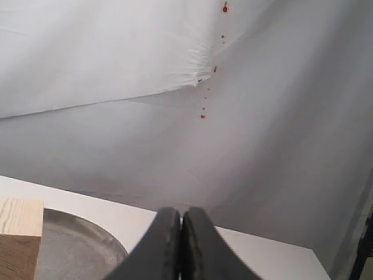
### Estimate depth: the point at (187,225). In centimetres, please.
10.3cm

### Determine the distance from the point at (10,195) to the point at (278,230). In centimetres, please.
67.5cm

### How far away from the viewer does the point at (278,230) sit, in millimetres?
1043mm

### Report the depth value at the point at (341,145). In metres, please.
0.998m

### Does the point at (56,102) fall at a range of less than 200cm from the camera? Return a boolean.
True

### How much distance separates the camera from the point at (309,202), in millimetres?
1028mm

